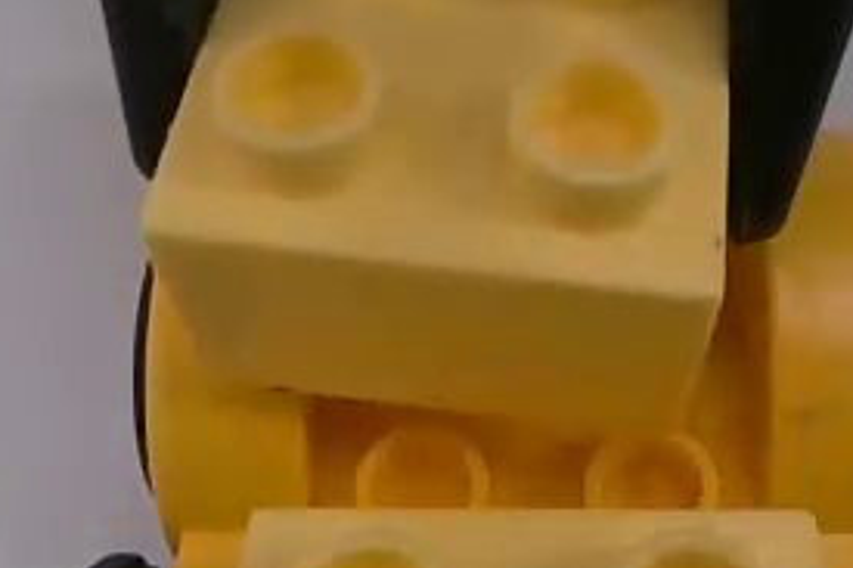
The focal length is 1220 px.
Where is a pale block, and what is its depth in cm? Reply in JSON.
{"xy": [445, 169], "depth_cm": 6.9}
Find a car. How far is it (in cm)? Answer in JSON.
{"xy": [851, 324], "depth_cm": 8.4}
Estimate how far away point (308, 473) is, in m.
0.084
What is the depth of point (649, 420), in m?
0.078
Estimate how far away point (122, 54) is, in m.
0.075
